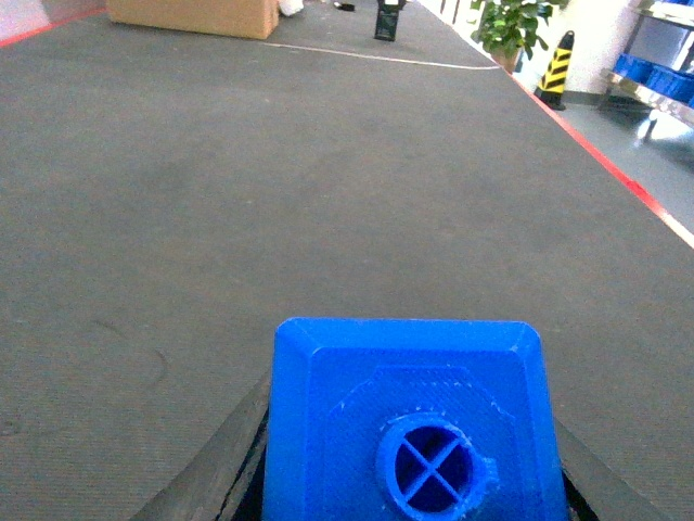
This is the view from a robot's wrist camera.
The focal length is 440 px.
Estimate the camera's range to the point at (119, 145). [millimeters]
665 millimeters

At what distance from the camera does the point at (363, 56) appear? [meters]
1.283 meters

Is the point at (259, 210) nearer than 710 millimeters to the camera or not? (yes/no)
yes

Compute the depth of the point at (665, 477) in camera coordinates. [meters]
0.328 meters

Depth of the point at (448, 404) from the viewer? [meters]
0.068 meters

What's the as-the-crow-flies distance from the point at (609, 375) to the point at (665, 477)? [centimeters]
9.4 centimeters

